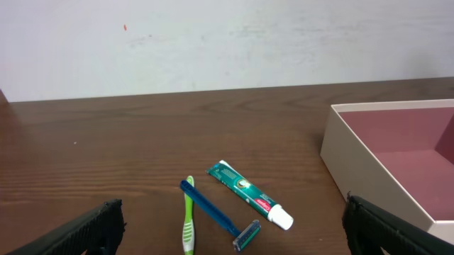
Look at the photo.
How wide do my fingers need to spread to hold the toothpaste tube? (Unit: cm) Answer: 2.1
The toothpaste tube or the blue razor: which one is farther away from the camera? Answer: toothpaste tube
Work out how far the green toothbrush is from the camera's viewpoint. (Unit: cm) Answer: 25.2
